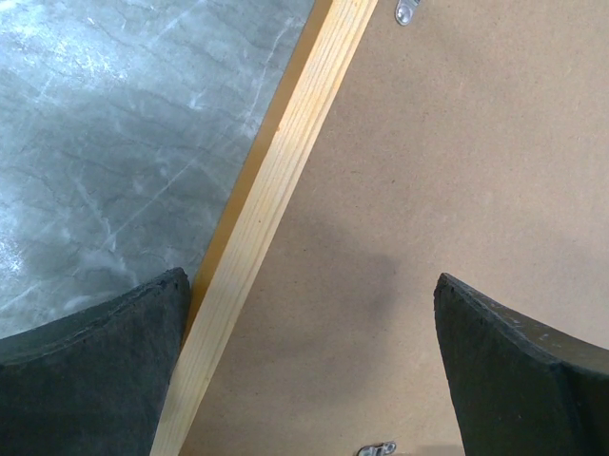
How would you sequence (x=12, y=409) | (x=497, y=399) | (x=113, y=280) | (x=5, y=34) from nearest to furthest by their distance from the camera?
(x=12, y=409), (x=497, y=399), (x=5, y=34), (x=113, y=280)

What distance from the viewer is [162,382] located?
0.126m

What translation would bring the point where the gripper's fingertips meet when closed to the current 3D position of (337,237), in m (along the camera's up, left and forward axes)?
(0.014, -0.011, 0.018)

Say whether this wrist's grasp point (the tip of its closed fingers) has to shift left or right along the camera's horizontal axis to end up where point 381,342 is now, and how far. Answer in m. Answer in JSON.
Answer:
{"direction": "right", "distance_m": 0.033}

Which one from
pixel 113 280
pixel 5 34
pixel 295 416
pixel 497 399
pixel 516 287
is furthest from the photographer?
pixel 516 287

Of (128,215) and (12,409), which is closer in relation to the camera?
(12,409)

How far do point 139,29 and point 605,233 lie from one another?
0.276 m

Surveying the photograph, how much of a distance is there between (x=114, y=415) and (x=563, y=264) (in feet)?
0.794

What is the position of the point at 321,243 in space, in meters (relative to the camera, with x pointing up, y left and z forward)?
(-0.006, -0.007, 0.165)

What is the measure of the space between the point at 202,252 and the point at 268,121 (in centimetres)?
5.4

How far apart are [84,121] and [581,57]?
230 mm

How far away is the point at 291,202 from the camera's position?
156mm

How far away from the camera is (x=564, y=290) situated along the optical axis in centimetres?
24.1

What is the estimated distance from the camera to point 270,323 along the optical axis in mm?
163

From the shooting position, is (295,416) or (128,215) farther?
(295,416)

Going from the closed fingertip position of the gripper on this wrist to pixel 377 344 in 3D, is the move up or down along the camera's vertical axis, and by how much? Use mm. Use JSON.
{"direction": "down", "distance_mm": 36}

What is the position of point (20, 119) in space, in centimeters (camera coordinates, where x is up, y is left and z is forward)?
(3.2, 8.3, 12.4)

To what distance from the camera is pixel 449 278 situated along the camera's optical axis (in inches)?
5.19

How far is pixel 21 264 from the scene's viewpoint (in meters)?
0.133

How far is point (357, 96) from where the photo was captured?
157 millimetres

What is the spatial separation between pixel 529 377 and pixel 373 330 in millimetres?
113

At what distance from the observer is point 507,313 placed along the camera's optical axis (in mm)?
99

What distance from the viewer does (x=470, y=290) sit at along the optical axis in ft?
0.393

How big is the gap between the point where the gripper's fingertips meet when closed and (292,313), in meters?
0.025

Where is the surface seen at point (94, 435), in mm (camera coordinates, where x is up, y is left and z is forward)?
(-45, 46, 91)

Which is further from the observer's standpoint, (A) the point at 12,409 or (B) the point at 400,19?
(B) the point at 400,19

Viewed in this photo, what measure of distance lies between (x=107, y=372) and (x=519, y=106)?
200 millimetres
